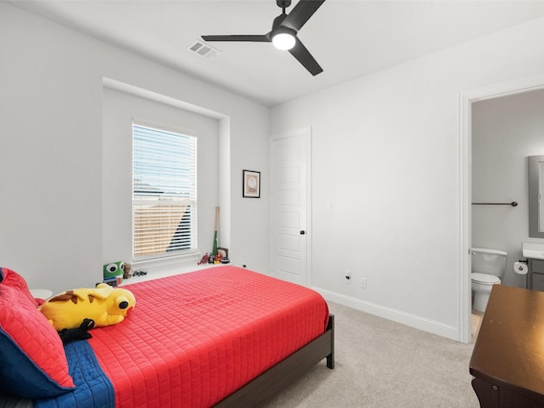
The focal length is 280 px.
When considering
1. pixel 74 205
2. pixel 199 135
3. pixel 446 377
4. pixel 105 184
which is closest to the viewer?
pixel 446 377

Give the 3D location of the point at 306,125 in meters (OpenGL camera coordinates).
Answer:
(0.49, 1.11, -3.92)

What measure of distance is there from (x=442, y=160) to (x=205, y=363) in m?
2.70

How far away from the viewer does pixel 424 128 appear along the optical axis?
2828mm

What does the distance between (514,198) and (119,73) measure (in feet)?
15.8

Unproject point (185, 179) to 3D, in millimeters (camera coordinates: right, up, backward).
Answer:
(-1158, 336, -3777)

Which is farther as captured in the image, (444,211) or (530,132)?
(530,132)

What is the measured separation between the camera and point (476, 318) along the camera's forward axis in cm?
304

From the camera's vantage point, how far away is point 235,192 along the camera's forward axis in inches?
156

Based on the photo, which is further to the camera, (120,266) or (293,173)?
(293,173)

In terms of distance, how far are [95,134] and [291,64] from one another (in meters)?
2.11

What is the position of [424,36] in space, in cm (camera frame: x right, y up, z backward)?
(138, 151, -248)

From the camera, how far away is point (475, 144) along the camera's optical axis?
3754 mm

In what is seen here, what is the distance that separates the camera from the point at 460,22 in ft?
7.42

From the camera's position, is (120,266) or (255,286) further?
(120,266)

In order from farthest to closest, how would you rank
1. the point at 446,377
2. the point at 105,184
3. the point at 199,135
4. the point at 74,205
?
the point at 199,135
the point at 105,184
the point at 74,205
the point at 446,377

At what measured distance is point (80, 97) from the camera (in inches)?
101

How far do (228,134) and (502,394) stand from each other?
3683mm

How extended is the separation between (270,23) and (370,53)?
1107 mm

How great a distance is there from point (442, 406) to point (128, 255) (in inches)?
126

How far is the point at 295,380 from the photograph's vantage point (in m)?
1.90

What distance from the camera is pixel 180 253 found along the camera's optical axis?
12.2 feet

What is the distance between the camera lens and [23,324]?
1.10 metres
